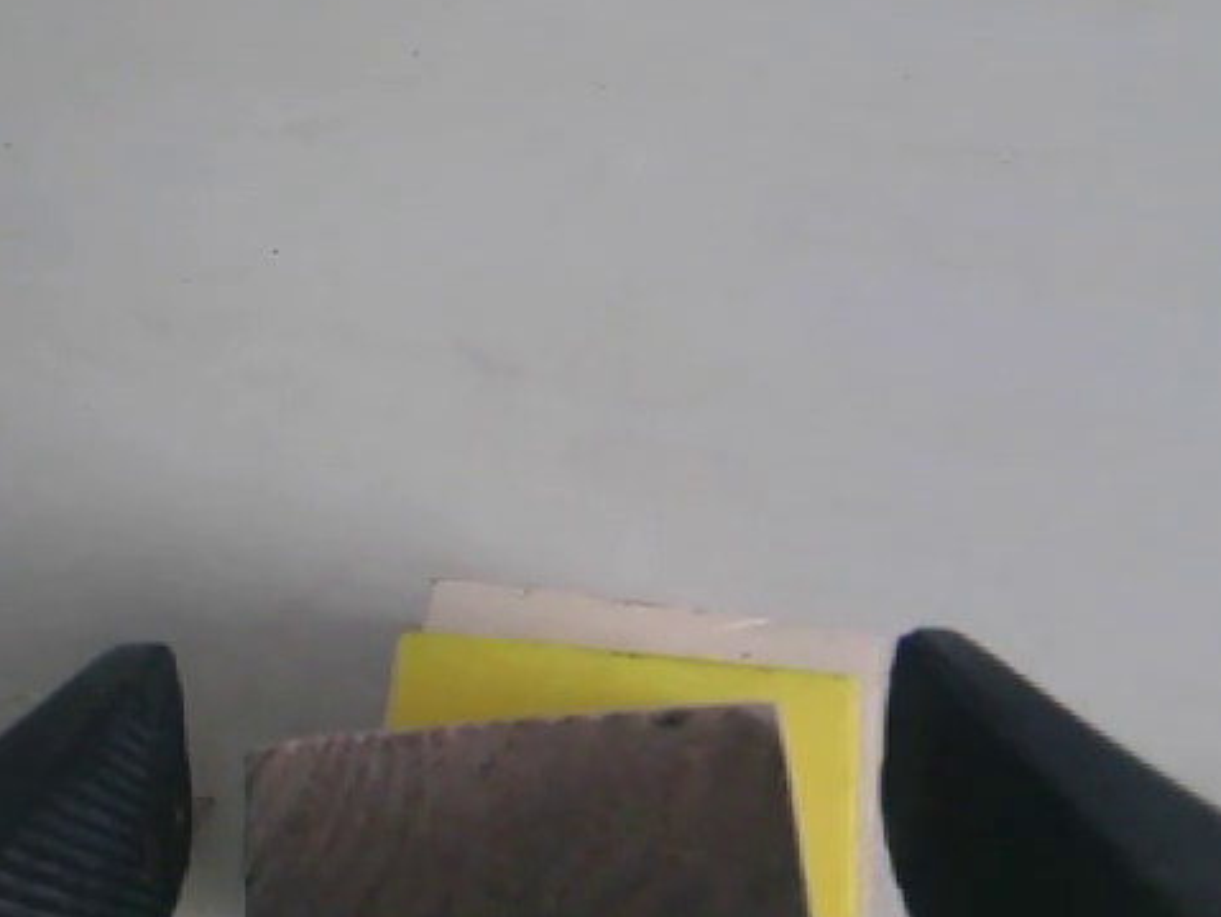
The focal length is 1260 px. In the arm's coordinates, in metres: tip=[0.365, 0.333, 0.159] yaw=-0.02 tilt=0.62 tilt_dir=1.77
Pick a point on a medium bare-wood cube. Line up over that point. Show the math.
Medium bare-wood cube: pixel (537, 877)
Going straight down, the gripper lands at: (535, 732)
Error right in the picture ≈ 0.001 m
Error up in the picture ≈ -0.011 m
Picture right, in the arm's axes = (cos(yaw), sin(yaw)) = (cos(-0.02), sin(-0.02)) = (1.000, -0.020)
Picture up, in the arm's axes = (-sin(yaw), cos(yaw)) = (0.020, 1.000)
Move = error right * picture right + error up * picture up = 0.001 * (1.000, -0.020) + (-0.011) * (0.020, 1.000) = (0.001, -0.011) m
New position = tip + move = (0.365, 0.333) + (0.001, -0.011) = (0.366, 0.322) m
Length of the move = sqrt(0.001^2 + (-0.011)^2) = 0.011 m
Lined up to begin with (within 0.02 m)? 0.011 < 0.02, so yes
